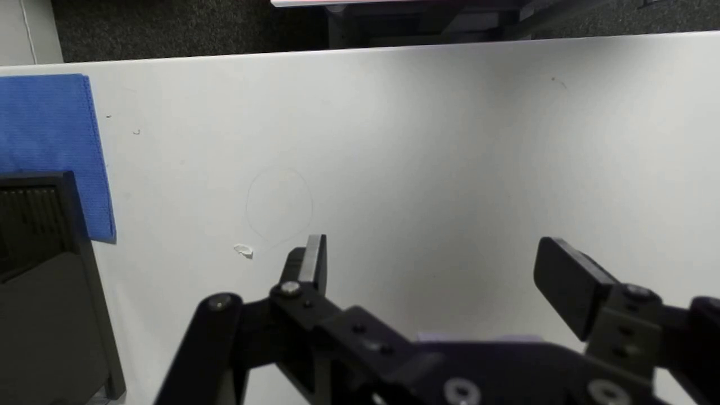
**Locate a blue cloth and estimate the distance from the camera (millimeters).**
(50, 124), 451 mm

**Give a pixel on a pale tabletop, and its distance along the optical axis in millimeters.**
(422, 140), 428 mm

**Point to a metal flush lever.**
I can't find the metal flush lever in this picture.

